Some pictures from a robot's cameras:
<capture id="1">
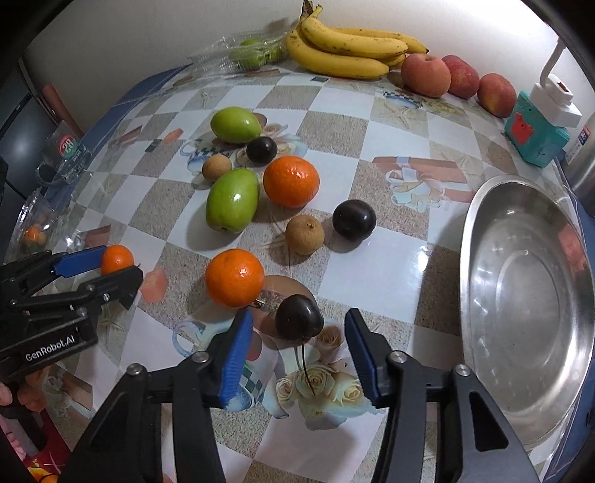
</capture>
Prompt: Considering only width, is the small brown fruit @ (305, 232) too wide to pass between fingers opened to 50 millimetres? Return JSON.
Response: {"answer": false}

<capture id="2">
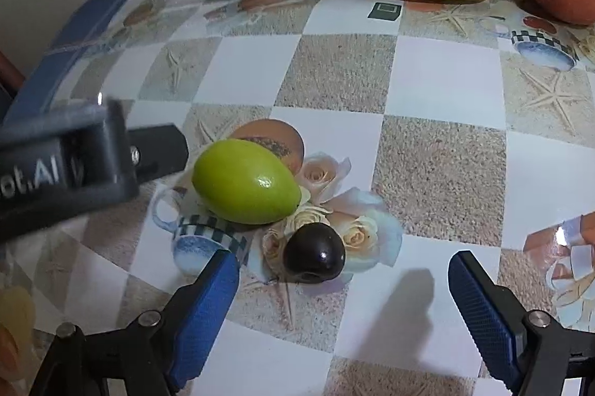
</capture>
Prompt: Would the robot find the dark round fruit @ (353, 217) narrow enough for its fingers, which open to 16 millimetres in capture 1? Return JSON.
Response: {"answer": false}

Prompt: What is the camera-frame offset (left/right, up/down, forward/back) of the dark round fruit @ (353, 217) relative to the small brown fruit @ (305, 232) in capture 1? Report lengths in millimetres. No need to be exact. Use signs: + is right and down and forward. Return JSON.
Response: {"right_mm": 31, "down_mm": -10, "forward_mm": 1}

